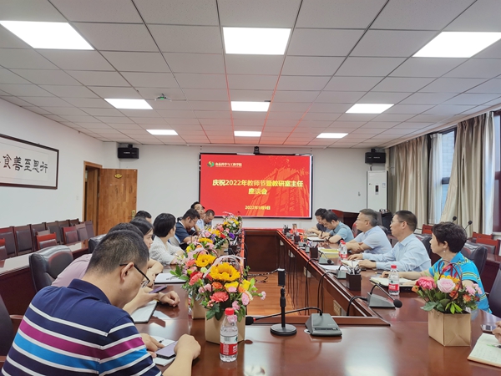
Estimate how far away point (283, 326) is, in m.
1.651
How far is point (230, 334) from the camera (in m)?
1.378
